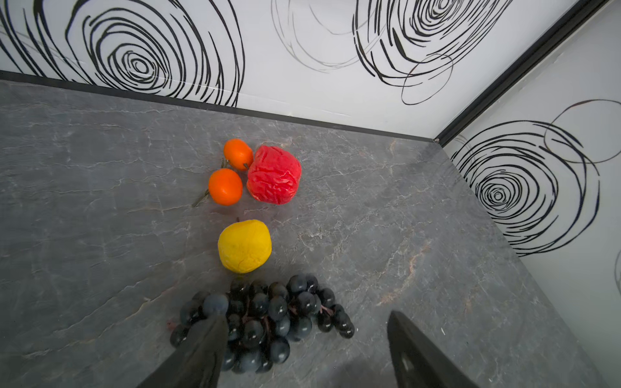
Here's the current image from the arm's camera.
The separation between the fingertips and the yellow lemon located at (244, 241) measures 14 centimeters.
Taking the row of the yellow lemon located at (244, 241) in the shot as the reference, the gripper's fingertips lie below it.
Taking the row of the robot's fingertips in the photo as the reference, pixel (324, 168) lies above it.
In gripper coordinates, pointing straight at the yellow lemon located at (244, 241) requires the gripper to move down.
